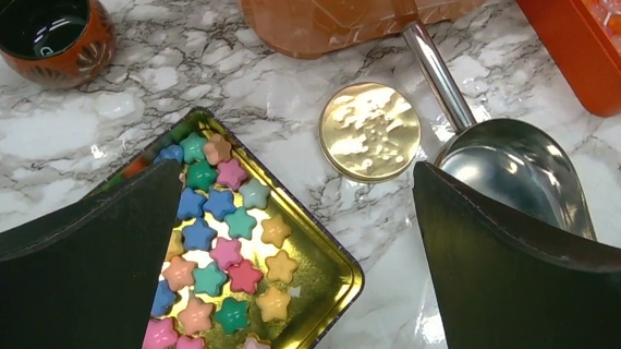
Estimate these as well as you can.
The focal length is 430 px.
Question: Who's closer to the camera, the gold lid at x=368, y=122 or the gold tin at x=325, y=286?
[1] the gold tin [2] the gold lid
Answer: 1

